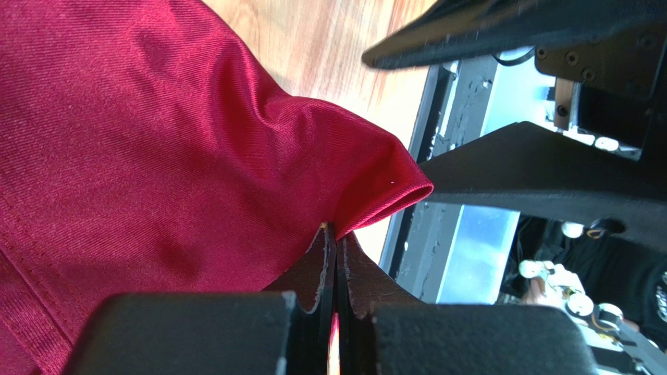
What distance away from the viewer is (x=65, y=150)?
0.314ft

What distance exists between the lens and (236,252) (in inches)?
5.85

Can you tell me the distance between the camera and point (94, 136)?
0.330 feet

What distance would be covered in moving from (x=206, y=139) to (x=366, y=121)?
6.2 centimetres

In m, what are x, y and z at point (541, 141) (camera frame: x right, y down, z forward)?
(0.090, -0.022, 0.149)

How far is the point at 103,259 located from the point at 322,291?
79mm

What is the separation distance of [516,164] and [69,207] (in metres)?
0.161

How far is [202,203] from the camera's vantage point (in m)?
0.133

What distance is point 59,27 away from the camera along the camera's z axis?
0.292ft

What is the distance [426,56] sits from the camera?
0.108m

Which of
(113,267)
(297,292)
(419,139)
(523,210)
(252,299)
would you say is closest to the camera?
(252,299)

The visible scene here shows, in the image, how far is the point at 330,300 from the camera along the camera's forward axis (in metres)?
0.071

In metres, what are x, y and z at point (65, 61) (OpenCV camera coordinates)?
(-0.075, -0.035, 0.092)

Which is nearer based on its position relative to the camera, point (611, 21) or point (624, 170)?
point (611, 21)

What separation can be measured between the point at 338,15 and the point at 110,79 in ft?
0.372

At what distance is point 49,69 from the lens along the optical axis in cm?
8.9

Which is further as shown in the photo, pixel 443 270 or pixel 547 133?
pixel 443 270
